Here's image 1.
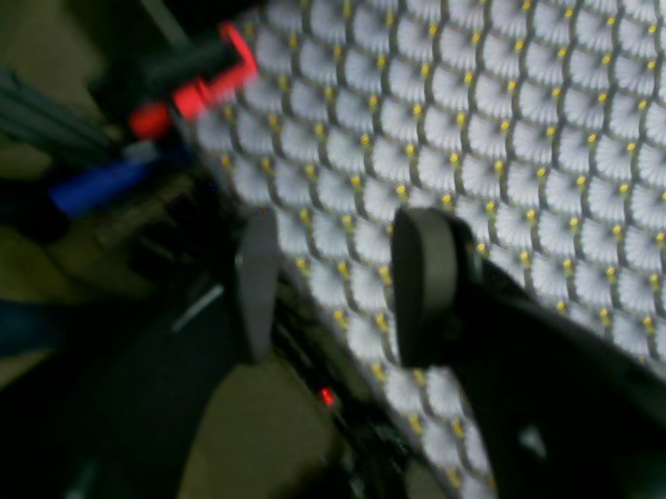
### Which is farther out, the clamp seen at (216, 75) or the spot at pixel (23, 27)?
the spot at pixel (23, 27)

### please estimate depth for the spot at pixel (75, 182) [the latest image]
~27.2 centimeters

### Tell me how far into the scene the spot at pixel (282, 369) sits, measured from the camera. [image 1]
~99.6 centimeters

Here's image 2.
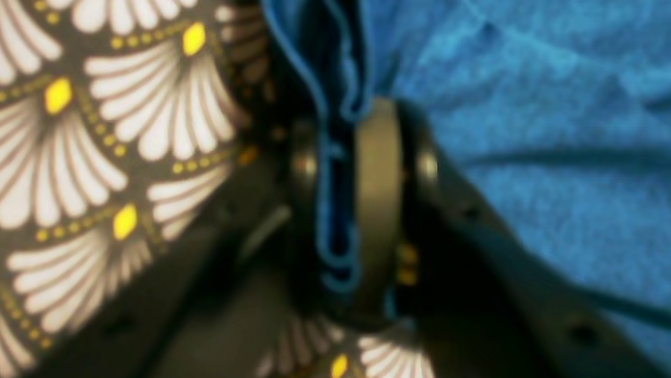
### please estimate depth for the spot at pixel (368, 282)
~10.0 centimeters

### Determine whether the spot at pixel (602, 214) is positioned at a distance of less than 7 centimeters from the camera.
no

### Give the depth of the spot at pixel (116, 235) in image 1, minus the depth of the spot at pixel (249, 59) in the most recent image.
86.8 centimeters

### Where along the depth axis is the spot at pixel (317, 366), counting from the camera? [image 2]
~12.4 centimeters

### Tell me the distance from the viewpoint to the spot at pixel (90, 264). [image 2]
~10.7 centimeters

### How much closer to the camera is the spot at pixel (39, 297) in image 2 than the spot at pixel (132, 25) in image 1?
95.2 centimeters

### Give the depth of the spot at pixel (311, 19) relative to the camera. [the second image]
~10.6 centimeters

